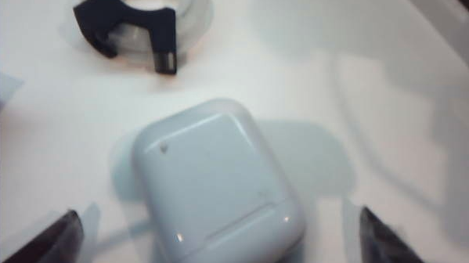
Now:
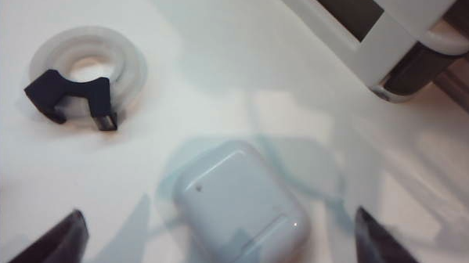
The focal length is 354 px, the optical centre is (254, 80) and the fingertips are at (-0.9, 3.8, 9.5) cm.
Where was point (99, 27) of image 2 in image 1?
out of view
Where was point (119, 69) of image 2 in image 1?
[186, 3]
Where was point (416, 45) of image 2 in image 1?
out of view
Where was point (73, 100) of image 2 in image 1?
[131, 30]
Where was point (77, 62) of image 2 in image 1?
out of view
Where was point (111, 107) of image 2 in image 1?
[176, 45]
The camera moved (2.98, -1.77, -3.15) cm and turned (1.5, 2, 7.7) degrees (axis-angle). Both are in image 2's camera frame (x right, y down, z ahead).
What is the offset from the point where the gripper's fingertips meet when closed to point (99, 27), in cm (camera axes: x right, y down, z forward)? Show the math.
Same point in image 1: out of view, so can't triangulate
Depth ≈ 18.5 cm
Right of the camera = (x - centre x) * depth / focal length = (99 - 254) * 18.5 / 354 = -8.1 cm
Down from the camera = (y - centre y) * depth / focal length = (27 - 80) * 18.5 / 354 = -2.8 cm
Offset = (right, down, depth) - fingertips = (-8.1, -2.8, 18.5) - (-0.9, 3.8, 9.5) = (-7.2, -6.6, 9.0) cm
Between the fingers? no
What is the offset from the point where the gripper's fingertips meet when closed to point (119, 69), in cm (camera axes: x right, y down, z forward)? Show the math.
Same point in image 1: (186, 3)
Lens distortion: small
Corrected for the turn = (186, 3) rotated by (-1.5, -2, -7.7) degrees = (164, 23)
Disparity in y = 23 - 69 = -46 px
Pixels from centre = 23 - 80 = -57 px
Depth = (focal length * move down - pixels from centre * move ahead) / disparity = (354 * (-1.77) - (-57) * (-3.15)) / (-46) = (-626.58 - 179.55) / (-46) = -806.13 / (-46) = 17.5 cm
Right of the camera = (x - centre x) * depth / focal length = (119 - 254) * 17.5 / 354 = -6.7 cm
Down from the camera = (y - centre y) * depth / focal length = (69 - 80) * 17.5 / 354 = -0.5 cm
Offset = (right, down, depth) - fingertips = (-6.7, -0.5, 17.5) - (-0.9, 3.8, 9.5) = (-5.8, -4.3, 8.0) cm
Between the fingers? no
